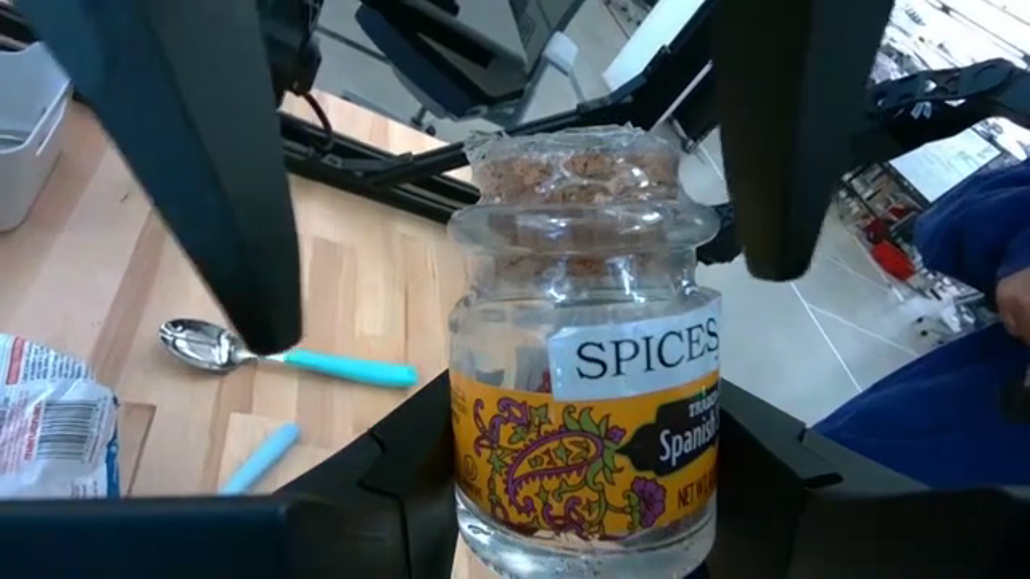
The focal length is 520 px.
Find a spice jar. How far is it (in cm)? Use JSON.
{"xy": [585, 319], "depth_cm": 6.2}
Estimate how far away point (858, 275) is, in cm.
488.7
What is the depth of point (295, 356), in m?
0.408
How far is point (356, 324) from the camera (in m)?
0.473
